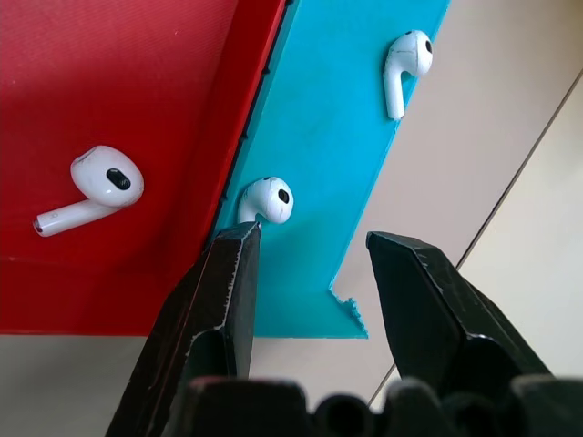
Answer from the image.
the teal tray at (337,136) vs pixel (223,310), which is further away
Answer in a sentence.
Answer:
Checking the teal tray at (337,136) against pixel (223,310), the farther from the camera turns out to be the teal tray at (337,136).
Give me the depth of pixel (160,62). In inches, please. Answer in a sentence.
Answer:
In this image, the depth of pixel (160,62) is roughly 3.9 in.
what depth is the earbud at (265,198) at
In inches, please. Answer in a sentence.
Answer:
The estimated depth of the earbud at (265,198) from the camera is 4.4 in.
